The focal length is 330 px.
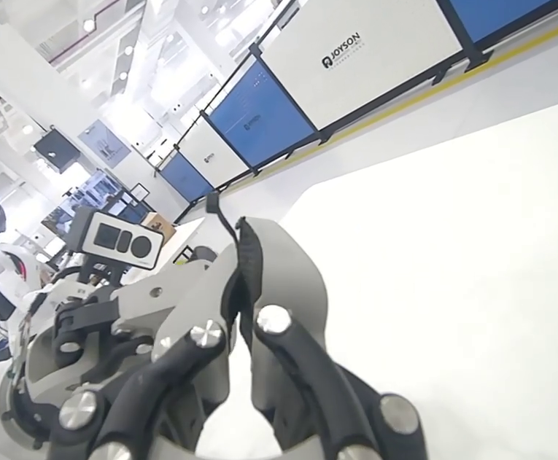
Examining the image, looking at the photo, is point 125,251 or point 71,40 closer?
point 125,251

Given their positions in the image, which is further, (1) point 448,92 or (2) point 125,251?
(1) point 448,92

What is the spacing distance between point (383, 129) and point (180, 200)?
3.436m

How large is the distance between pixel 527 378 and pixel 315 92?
3218 mm

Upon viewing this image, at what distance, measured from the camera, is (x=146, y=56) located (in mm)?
5653

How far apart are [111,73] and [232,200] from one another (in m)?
3.426

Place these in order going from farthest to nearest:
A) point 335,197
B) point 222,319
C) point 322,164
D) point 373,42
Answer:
point 322,164, point 373,42, point 335,197, point 222,319

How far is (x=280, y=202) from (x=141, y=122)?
4053 millimetres

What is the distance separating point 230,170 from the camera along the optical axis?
181.86 inches

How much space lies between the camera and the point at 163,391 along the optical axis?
0.072 m

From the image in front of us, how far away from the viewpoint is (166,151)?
536.7 cm

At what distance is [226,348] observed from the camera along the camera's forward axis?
0.278ft

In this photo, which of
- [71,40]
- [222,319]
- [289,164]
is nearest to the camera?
[222,319]

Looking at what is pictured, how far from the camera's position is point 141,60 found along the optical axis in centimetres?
564.3

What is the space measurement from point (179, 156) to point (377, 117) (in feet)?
10.236

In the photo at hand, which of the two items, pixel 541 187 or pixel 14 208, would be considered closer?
pixel 541 187

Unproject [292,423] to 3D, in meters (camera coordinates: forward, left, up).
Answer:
(0.080, -0.003, -0.049)

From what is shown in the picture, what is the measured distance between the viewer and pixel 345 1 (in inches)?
97.12

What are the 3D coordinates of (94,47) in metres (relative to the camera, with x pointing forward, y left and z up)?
(4.901, 2.832, 2.772)

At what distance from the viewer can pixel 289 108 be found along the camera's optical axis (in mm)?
3444

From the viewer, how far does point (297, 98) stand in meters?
3.273

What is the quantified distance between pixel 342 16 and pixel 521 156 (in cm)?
267.0

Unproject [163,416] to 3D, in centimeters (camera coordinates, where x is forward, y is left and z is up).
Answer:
(7.1, 2.6, -4.2)
